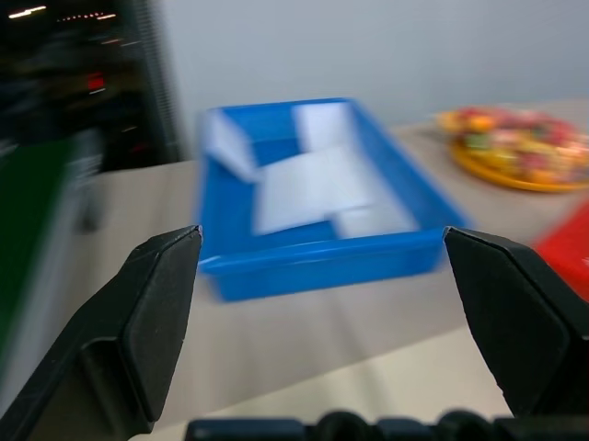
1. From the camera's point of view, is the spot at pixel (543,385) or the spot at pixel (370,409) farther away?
The spot at pixel (370,409).
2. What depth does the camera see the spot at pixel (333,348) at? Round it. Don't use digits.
Eleven inches.
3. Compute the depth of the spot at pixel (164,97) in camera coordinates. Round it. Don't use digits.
Twenty-six inches.
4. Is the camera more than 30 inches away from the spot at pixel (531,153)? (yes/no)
No.
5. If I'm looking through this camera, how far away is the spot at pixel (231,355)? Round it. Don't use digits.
Eleven inches.
